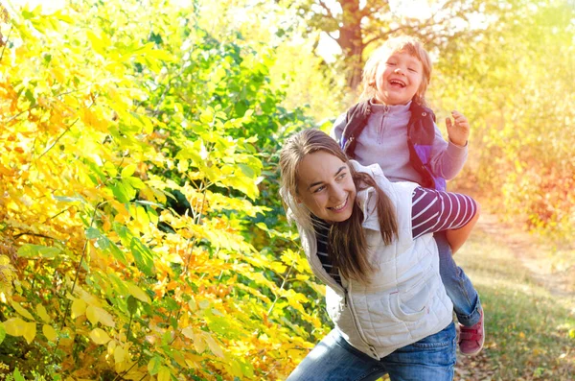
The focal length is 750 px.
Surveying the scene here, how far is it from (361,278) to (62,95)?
1.22m

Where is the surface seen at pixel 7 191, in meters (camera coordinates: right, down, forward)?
(-0.90, 0.00, 2.40)

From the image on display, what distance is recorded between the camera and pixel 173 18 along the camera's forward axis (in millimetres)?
5406

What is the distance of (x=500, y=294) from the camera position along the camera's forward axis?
31.9ft

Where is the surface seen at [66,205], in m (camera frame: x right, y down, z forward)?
(-0.74, 0.05, 2.50)

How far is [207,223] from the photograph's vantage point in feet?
9.52

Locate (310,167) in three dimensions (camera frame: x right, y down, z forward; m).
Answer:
(0.07, -0.07, 2.13)

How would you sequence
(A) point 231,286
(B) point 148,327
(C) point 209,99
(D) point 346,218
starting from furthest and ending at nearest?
(C) point 209,99
(A) point 231,286
(B) point 148,327
(D) point 346,218

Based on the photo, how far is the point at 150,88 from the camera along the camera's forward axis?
15.0 feet

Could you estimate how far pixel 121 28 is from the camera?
5.27 metres

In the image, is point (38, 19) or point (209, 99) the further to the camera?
point (209, 99)

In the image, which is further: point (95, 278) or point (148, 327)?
point (148, 327)

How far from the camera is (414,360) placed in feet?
7.18

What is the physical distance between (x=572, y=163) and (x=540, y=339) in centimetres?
665

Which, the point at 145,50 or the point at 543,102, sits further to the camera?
the point at 543,102

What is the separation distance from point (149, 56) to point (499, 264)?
1177 centimetres

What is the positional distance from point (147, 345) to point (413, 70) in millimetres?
1381

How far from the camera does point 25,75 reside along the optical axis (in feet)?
8.39

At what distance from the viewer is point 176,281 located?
2.76 meters

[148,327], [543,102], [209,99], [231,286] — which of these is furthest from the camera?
[543,102]

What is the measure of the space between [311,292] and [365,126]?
277 cm

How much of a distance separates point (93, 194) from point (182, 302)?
606 millimetres

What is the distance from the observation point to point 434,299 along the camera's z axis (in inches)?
86.7
